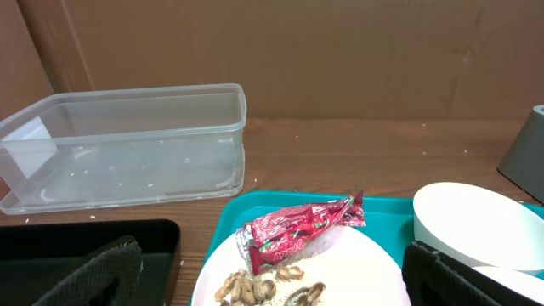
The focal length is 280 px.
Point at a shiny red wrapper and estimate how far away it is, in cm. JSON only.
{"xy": [278, 234], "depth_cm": 25.3}
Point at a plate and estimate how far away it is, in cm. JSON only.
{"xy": [365, 270], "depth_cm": 26.7}
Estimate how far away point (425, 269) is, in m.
0.083
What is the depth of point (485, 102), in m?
0.577
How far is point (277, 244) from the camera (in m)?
0.249
